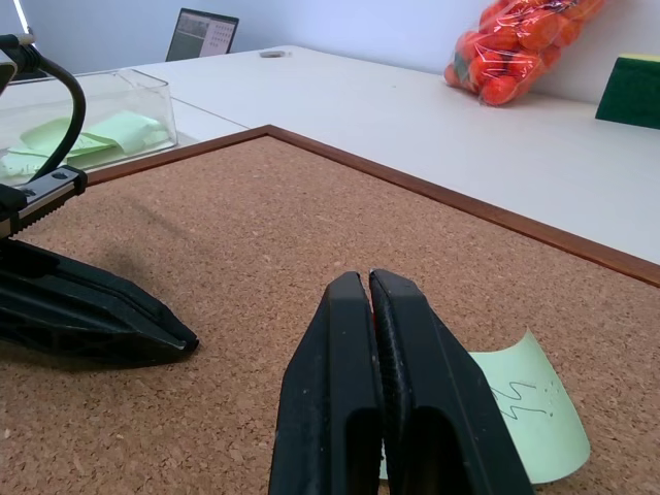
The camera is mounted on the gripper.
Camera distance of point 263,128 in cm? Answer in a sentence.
Point 263,128 sits 37.5cm from the camera.
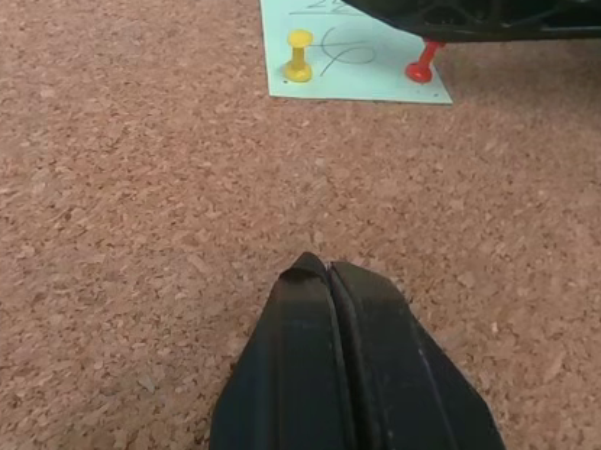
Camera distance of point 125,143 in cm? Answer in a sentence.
Point 125,143 sits 13.1cm from the camera.
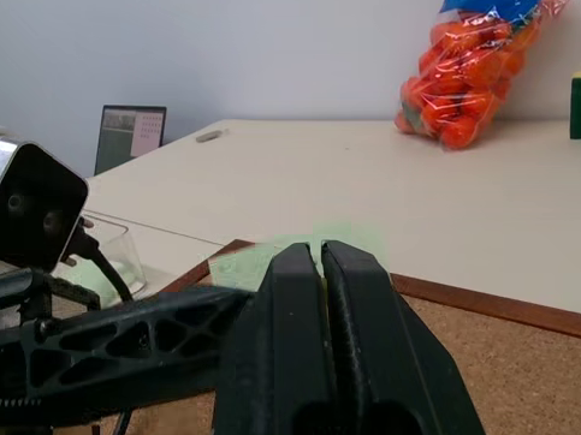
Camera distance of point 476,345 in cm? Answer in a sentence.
Point 476,345 sits 25.4cm from the camera.
